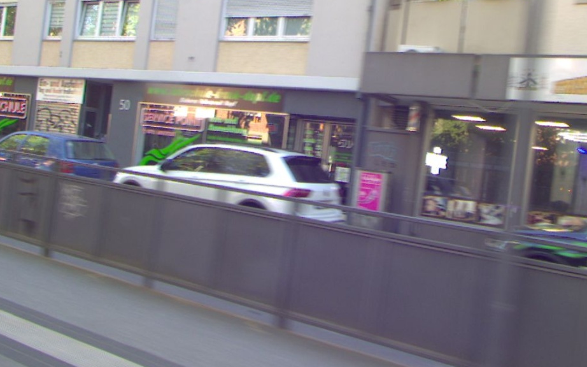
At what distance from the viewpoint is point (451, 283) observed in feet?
13.1

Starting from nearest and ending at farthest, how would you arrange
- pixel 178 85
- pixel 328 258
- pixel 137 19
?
pixel 328 258 < pixel 178 85 < pixel 137 19

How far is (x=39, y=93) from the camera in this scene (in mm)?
21302

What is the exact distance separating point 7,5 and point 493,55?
1826 centimetres

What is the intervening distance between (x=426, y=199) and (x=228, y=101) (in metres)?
6.21

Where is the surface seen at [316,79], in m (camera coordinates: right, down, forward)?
(0.56, -2.39, 15.06)

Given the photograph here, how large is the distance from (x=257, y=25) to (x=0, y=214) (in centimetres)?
1101

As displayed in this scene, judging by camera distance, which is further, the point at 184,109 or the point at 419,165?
the point at 184,109

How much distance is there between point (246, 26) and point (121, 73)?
440 cm

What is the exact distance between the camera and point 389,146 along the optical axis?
558 inches

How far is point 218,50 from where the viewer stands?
16.9 m

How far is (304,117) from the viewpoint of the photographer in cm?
1605

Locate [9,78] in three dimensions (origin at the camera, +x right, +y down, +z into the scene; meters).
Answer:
(-10.04, -3.58, 22.39)

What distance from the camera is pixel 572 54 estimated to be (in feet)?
39.1

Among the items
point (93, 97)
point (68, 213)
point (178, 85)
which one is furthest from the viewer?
point (93, 97)

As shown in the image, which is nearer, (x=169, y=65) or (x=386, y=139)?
(x=386, y=139)

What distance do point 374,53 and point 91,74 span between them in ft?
31.8

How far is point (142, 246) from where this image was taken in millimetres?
5602

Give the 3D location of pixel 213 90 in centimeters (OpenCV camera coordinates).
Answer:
(-215, -241, 1699)

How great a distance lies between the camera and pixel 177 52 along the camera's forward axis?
1767cm

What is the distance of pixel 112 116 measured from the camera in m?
19.3

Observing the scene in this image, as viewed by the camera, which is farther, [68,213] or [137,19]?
[137,19]

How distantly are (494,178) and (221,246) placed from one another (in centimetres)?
1924
